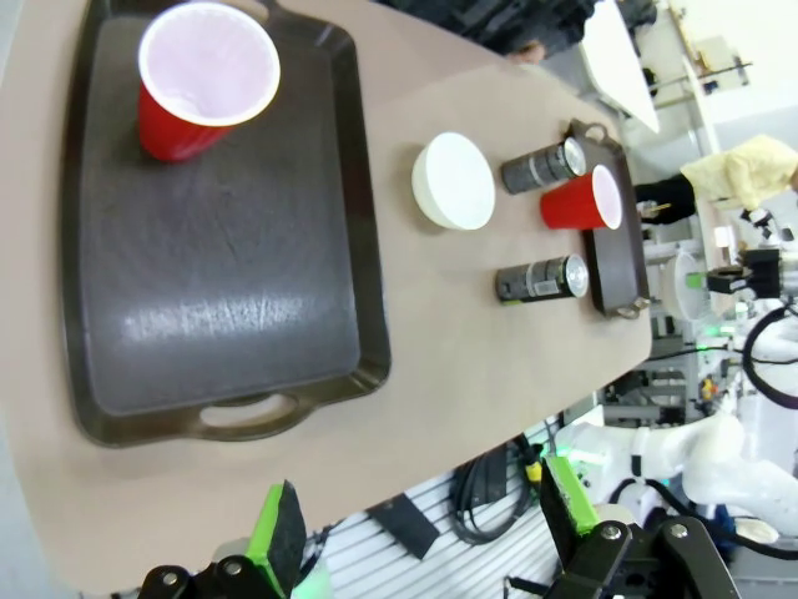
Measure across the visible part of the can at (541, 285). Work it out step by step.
Actual span: about 4.5 cm
Edges: (539, 262), (543, 299)
Span in the image = sqrt((543 - 539)^2 + (299 - 262)^2) = 37 px
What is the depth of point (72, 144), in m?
0.281
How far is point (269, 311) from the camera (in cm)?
39.4
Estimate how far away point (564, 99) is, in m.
0.803
